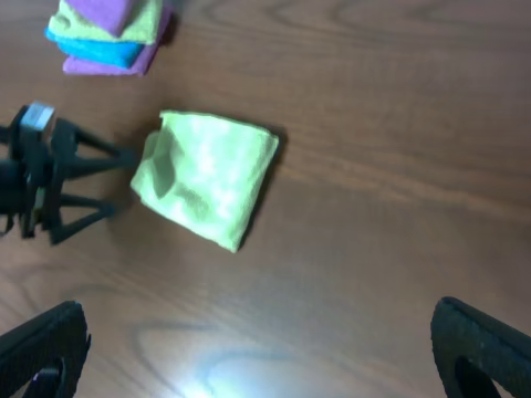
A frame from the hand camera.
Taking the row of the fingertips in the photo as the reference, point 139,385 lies below it.
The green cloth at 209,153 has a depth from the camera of 41.0 cm.
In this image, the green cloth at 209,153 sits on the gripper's left.
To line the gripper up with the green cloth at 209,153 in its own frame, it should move 5.1 cm to the left and 5.3 cm down.
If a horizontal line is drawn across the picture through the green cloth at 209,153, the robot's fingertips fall below it.
